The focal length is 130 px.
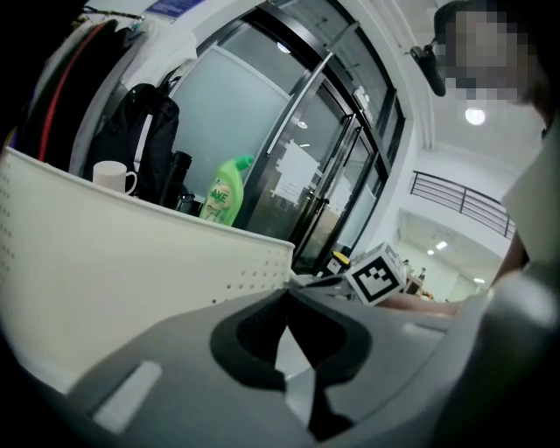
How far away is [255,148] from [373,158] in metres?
2.069

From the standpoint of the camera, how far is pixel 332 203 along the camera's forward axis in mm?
1835

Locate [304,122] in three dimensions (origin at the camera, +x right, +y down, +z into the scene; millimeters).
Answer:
(213, -1037, 1158)

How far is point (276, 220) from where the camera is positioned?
1.469 m

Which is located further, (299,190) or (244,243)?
(299,190)

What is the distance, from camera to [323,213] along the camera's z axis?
1.677 m

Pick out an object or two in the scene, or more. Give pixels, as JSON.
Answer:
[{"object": "cream perforated basket", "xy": [131, 255]}]

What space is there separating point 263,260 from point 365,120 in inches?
93.09

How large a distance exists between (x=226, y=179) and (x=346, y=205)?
214.2 centimetres

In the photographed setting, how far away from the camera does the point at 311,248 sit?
2012 millimetres

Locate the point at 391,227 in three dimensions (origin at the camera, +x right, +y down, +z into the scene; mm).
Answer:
(3028, 101, 3128)

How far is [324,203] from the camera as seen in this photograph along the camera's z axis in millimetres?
1644

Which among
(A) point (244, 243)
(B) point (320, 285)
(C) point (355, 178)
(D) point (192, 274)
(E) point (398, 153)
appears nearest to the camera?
(D) point (192, 274)

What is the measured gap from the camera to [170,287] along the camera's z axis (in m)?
0.082

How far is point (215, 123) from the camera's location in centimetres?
83.0

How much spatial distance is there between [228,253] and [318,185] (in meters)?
1.595

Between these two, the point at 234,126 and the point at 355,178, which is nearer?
the point at 234,126

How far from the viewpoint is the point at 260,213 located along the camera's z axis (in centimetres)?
132.5
